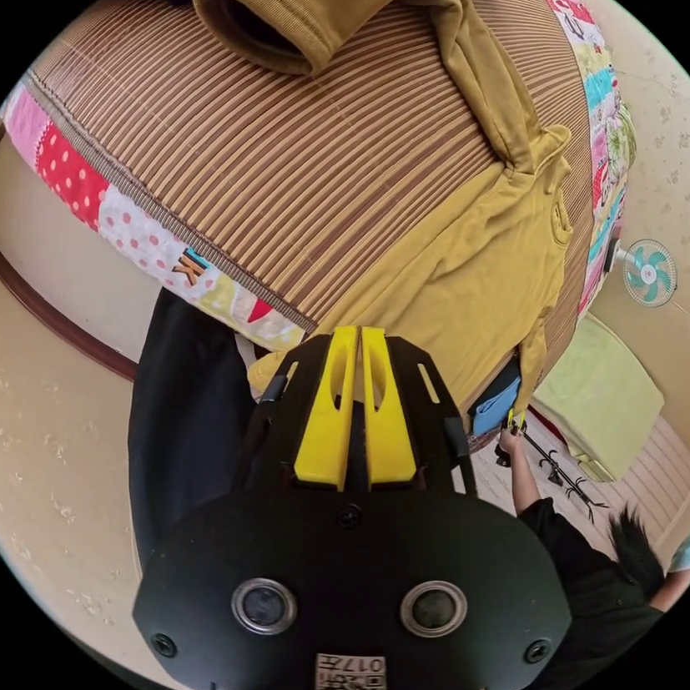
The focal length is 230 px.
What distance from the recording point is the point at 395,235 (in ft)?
0.89

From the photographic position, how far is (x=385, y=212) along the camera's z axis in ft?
0.82

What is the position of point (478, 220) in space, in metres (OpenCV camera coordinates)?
(0.193, -0.180, 0.276)

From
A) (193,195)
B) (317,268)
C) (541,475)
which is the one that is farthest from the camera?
(541,475)

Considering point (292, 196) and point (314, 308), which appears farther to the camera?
point (314, 308)

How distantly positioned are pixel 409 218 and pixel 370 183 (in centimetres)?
6.8

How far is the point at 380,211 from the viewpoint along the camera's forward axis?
24.9 centimetres

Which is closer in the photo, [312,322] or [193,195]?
[193,195]

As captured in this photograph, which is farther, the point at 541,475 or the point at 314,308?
the point at 541,475

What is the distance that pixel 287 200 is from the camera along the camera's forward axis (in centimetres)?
21.0

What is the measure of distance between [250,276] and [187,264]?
0.08 m

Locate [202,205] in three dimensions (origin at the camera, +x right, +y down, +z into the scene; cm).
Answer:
(-14.4, -13.5, 18.3)

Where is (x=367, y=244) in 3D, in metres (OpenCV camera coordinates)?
(0.027, -0.121, 0.268)

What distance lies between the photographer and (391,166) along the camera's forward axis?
0.22m

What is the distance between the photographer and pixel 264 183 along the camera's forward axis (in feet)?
0.63

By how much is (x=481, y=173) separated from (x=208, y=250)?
1.245 ft

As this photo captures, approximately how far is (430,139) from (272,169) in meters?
0.20

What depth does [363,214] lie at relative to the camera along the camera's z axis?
245 millimetres

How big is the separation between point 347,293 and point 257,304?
11.2 cm

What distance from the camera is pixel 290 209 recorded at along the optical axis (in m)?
0.22

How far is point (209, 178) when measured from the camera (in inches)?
6.74

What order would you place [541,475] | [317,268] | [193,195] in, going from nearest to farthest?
[193,195]
[317,268]
[541,475]

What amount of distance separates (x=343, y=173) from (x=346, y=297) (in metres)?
0.15
